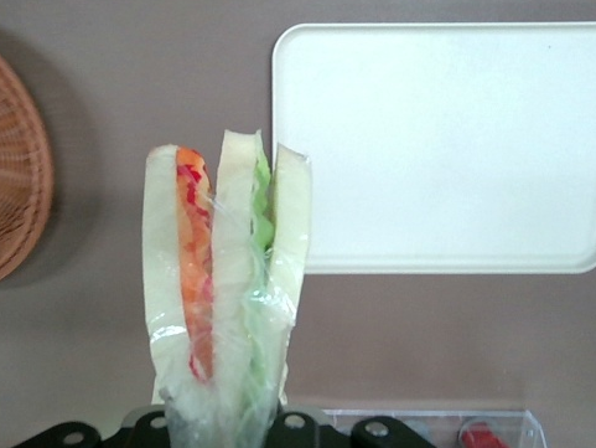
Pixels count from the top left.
Where in the image can you see the cream-beige tray? Don't guess: give unknown if it isn't shown. -> (450, 144)
Locate the sandwich and estimate the distance from the camera (mm). Don't guess: give unknown if it isn't shown. -> (224, 298), 135 mm
Give the 3D distance separating the spot at (79, 232) and the spot at (316, 426). -> Going straight from the spot at (79, 232) to the spot at (316, 426) covers 495 mm.
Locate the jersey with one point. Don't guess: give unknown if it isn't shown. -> unknown
